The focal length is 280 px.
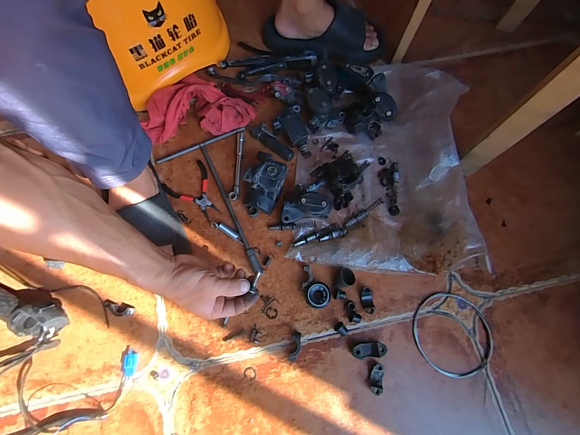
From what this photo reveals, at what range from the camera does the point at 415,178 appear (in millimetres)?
517

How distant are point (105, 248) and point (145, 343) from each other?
0.733 ft

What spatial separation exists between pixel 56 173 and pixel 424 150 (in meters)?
0.536

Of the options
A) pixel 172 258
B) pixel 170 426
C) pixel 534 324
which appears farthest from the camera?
pixel 534 324

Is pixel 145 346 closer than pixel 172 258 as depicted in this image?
No

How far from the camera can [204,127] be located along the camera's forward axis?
55.0 cm

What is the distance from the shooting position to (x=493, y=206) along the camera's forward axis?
51.9cm

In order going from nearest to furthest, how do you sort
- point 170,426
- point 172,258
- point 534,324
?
point 172,258 → point 170,426 → point 534,324

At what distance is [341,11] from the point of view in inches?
22.40

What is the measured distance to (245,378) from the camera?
44.0 centimetres

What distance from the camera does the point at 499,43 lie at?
0.617 meters

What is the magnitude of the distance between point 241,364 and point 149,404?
0.475ft

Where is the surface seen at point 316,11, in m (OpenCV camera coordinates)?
(0.049, -0.387, 0.535)

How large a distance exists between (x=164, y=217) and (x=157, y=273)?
0.144 m

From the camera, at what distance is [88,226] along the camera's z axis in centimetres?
29.3

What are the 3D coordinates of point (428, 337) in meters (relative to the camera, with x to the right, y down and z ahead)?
(0.225, 0.195, 0.460)

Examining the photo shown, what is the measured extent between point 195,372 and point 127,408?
107 mm

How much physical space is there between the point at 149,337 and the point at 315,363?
0.269 meters

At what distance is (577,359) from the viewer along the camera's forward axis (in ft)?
1.472

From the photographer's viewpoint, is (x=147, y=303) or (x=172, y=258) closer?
(x=172, y=258)

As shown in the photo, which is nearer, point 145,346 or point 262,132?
point 145,346

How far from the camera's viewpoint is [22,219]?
25.2cm

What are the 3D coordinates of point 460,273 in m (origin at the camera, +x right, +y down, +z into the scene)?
(0.295, 0.097, 0.490)
